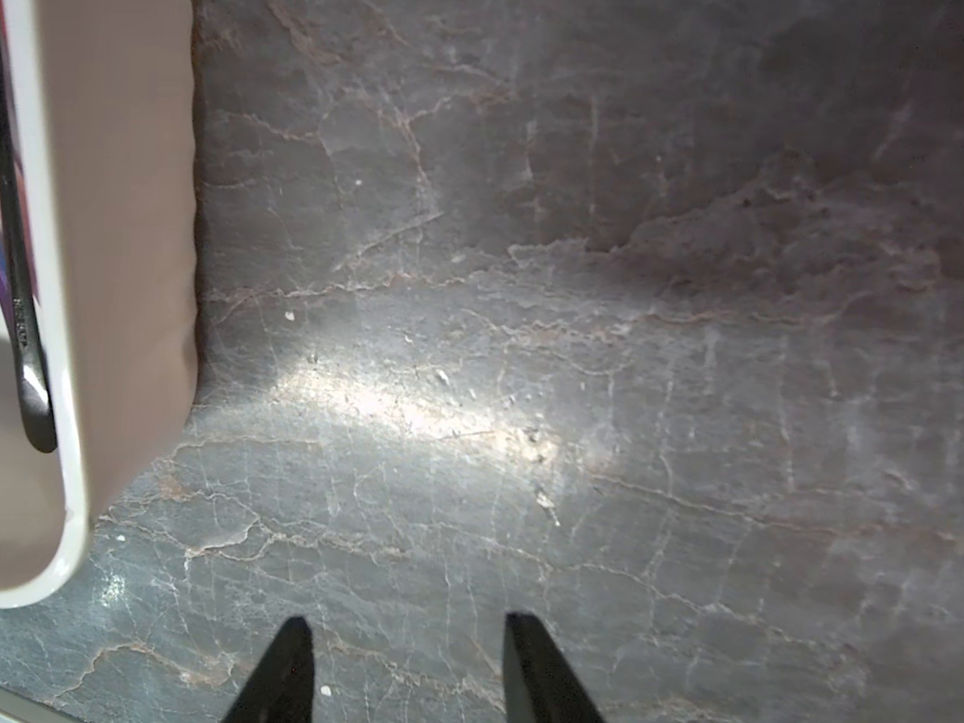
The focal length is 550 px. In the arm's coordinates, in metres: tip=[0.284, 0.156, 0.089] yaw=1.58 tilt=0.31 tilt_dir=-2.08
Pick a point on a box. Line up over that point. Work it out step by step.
Box: pixel (109, 200)
Going straight down, the gripper lands at: (480, 436)
Offset right in the picture ≈ -0.075 m
Offset up in the picture ≈ 0.069 m
Picture right, in the arm's axes = (cos(yaw), sin(yaw)) = (cos(1.58), sin(1.58)) = (-0.009, 1.000)
Picture up, in the arm's axes = (-sin(yaw), cos(yaw)) = (-1.000, -0.009)
Move = offset right * picture right + offset up * picture up = -0.075 * (-0.009, 1.000) + 0.069 * (-1.000, -0.009) = (-0.068, -0.076) m
Goal = tip + move = (0.284, 0.156) + (-0.068, -0.076) = (0.216, 0.080) m
Length of the move = sqrt((-0.068)^2 + (-0.076)^2) = 0.102 m
Lined up before the move (within 0.02 m)? 0.102 >= 0.02, so no
